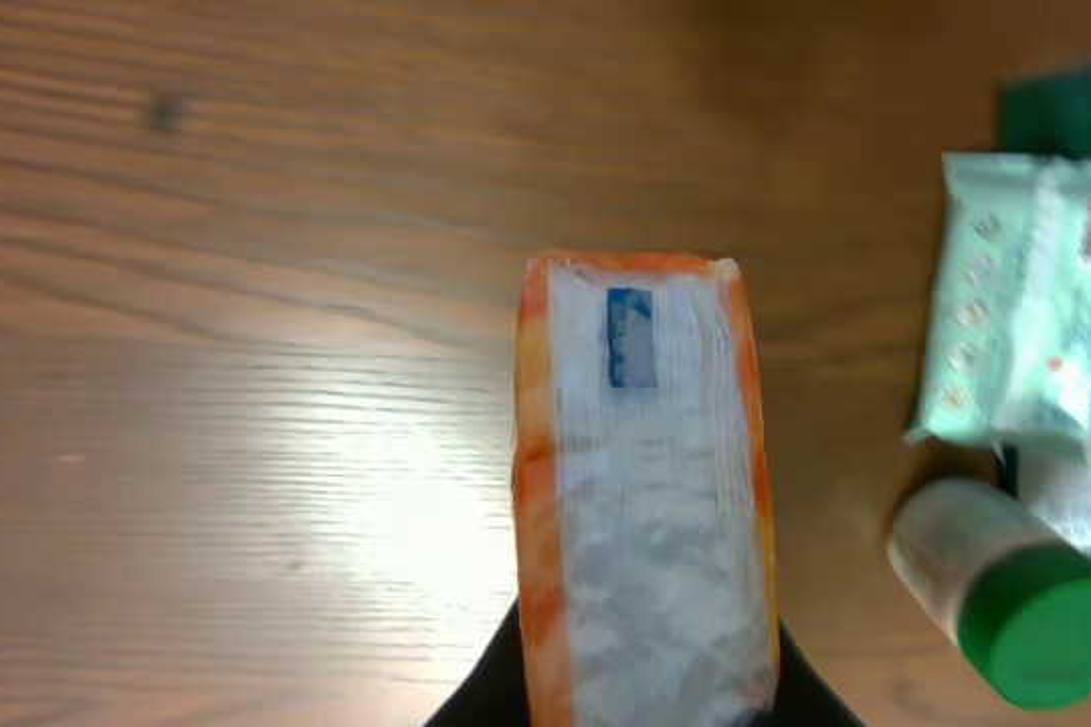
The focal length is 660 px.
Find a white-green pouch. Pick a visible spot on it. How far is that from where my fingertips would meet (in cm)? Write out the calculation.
Where the fingertips would meet: at (626, 601), depth ≈ 9.5 cm
White-green pouch: at (1049, 215), depth ≈ 26.2 cm
Forward = object depth − fingertip depth = 26.2 − 9.5 = 16.7 cm
Right of the fingertips ≈ 17.0 cm
Down from the fingertips ≈ -9.4 cm
Distance = √(forward² + right² + down²) = √(16.7² + 17.0² + (-9.4)²) = 25.6 cm
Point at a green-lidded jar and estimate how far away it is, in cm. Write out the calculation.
Position in the image: (1041, 618)
Edge pixels: (955, 642), (1060, 538)
Size in pixels = √((1060 − 955)² + (642 − 538)²) = 148 px
Physical size ≈ 6.1 cm
Depth = focal length × physical size ÷ size in pixels = 660 × 6.1 ÷ 148 = 27.2 cm
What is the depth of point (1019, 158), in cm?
26.6
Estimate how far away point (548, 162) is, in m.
0.251
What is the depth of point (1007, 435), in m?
0.298
